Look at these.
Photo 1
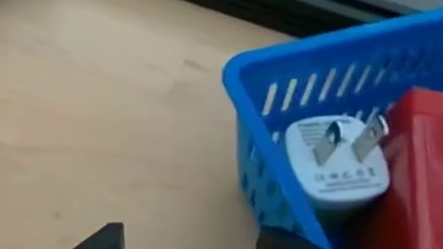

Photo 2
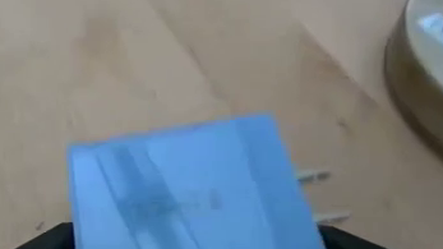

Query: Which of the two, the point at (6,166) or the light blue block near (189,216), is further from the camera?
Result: the point at (6,166)
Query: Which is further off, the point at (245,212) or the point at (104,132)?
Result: the point at (104,132)
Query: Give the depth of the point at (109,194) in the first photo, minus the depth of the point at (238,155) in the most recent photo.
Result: 2.1 inches
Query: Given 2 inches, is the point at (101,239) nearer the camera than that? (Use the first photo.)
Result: nope
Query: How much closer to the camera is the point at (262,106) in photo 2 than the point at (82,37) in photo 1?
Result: 1.8 inches
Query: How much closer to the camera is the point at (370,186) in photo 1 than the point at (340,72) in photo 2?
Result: 1.5 inches
